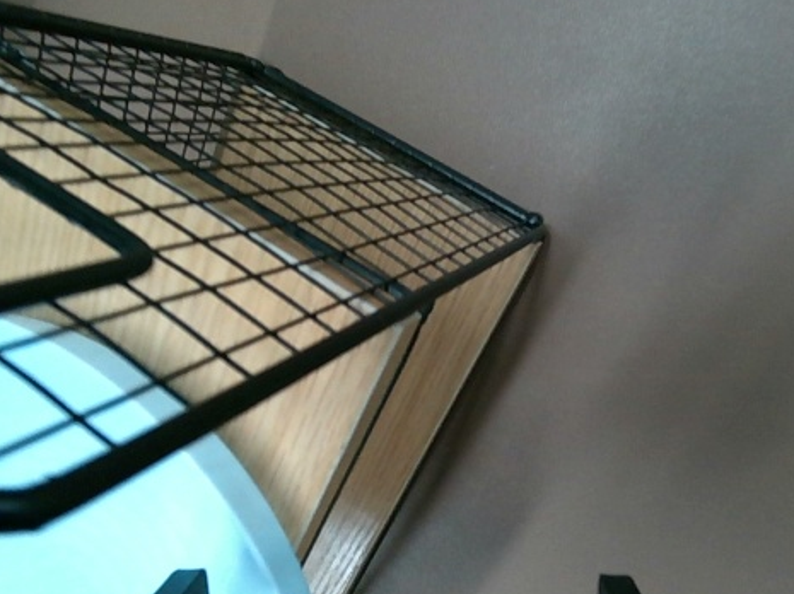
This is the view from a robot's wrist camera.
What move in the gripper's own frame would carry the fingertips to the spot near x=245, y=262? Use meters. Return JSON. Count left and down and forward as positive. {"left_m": 0.032, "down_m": -0.080, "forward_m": -0.020}
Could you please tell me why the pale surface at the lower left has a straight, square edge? Its visible edge is actually curved.
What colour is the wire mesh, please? Black.
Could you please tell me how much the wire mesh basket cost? Sorry, the photo can't show that.
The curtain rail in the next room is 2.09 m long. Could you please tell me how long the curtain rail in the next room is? The curtain rail in the next room is 2.09 m long.
